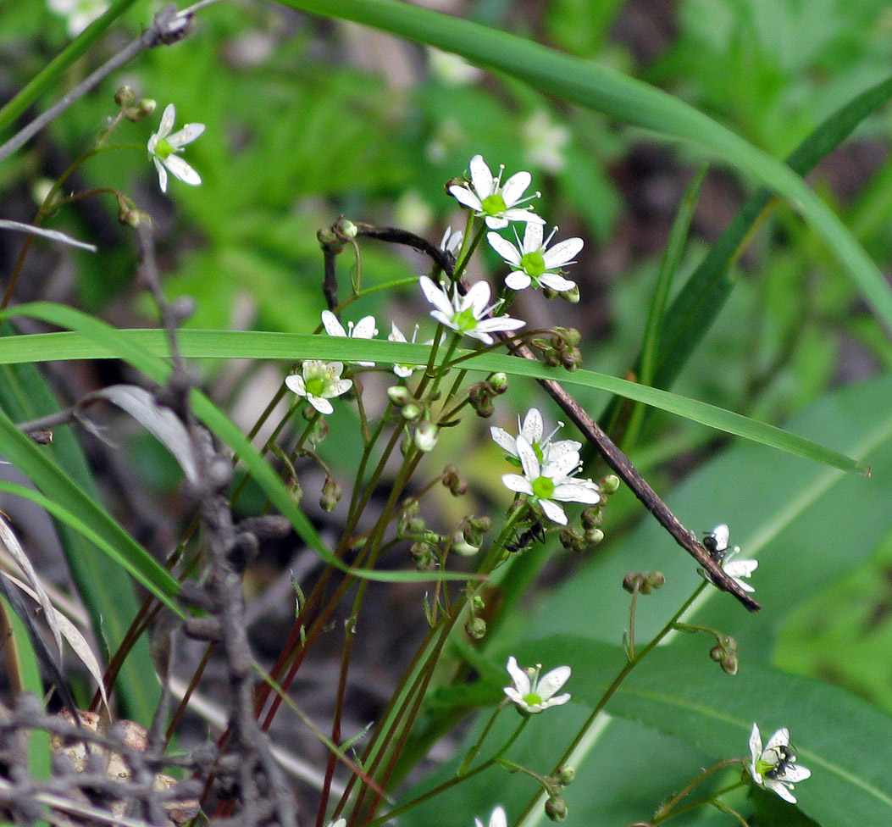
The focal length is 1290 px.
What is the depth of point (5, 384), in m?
0.162
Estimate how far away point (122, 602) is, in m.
0.164
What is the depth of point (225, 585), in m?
0.118
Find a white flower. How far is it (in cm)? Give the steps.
Pixel: (468, 310)
Edge pixels: (421, 288), (516, 330)
Span in the image = √((516 - 421)² + (330 - 288)²) = 104 px
Physical span ≈ 1.1 cm
Depth = focal length · physical span / span in the image = 1290 · 1.1 / 104 = 13.6 cm
